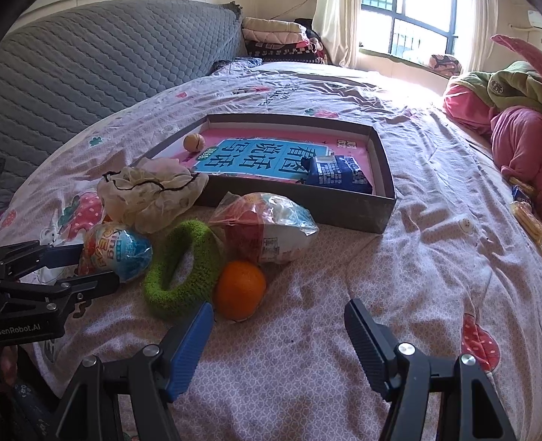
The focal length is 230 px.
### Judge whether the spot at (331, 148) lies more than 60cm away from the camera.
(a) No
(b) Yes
(a) No

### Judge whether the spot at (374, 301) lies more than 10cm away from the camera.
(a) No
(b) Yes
(b) Yes

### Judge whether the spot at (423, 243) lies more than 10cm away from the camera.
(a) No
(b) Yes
(b) Yes

